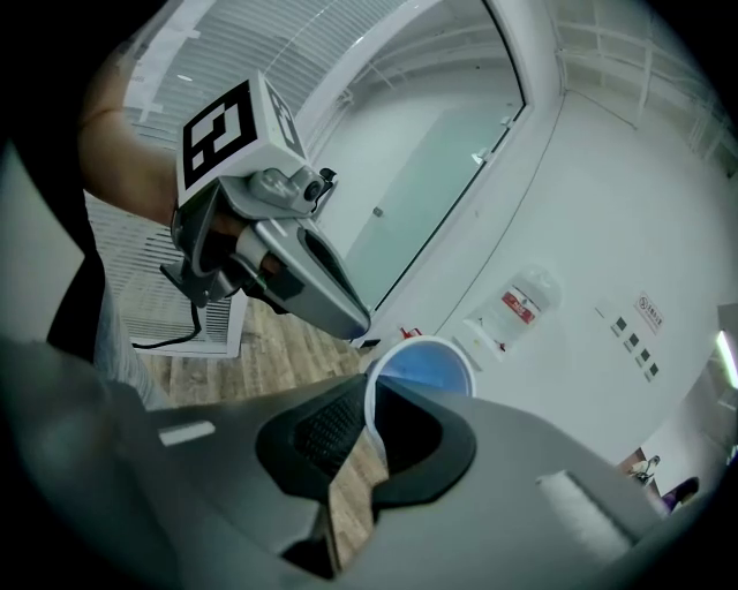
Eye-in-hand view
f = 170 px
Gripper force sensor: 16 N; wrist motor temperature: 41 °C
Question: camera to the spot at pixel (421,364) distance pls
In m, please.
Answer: I'd estimate 0.13 m.

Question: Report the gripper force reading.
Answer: The gripper force sensor reads 16 N.

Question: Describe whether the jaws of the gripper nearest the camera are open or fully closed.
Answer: Partly open

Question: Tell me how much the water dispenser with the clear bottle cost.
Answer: I can't tell what it cost from a photo.

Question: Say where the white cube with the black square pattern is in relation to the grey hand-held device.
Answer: The white cube is mounted on top of the grey hand-held device.

